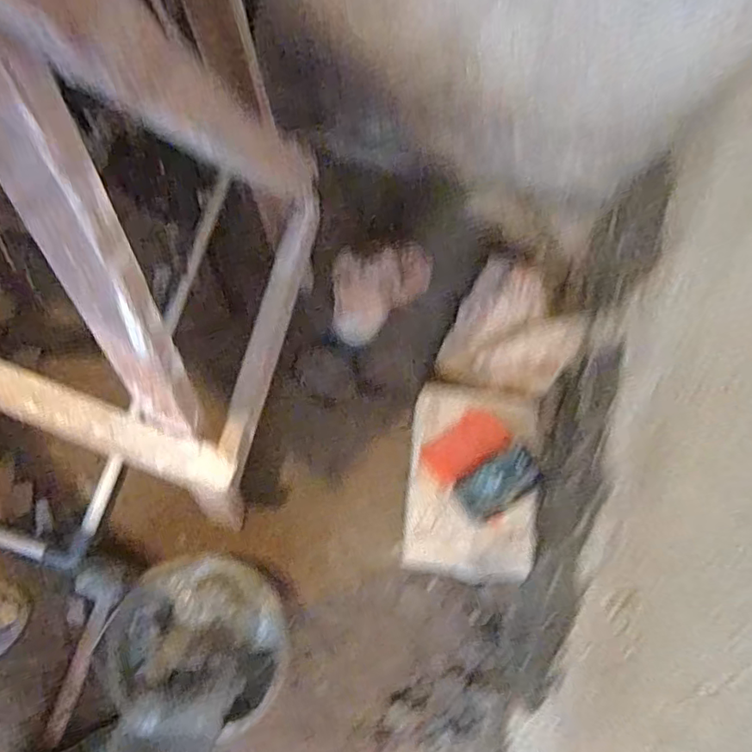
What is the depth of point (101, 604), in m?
0.923
